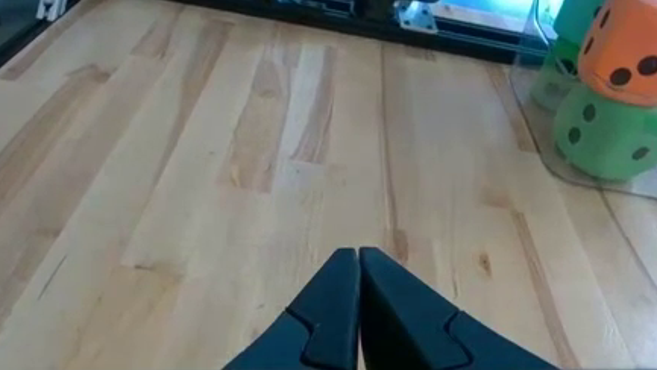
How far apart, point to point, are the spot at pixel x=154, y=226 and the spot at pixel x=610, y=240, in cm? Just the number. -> 37.7
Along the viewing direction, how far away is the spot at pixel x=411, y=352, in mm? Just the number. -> 67
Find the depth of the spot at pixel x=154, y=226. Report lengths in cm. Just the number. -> 34.8
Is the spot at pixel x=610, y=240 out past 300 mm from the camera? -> yes
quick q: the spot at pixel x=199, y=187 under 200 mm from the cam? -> no
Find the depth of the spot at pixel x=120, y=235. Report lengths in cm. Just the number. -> 33.6
